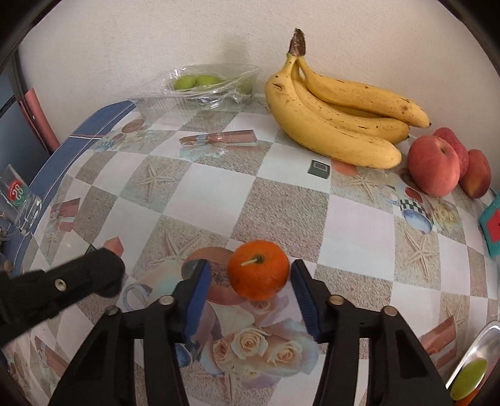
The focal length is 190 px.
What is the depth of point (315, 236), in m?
0.13
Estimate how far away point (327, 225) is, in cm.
13.7
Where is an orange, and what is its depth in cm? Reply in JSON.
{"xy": [258, 269], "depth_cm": 9.8}
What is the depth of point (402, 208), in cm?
14.0
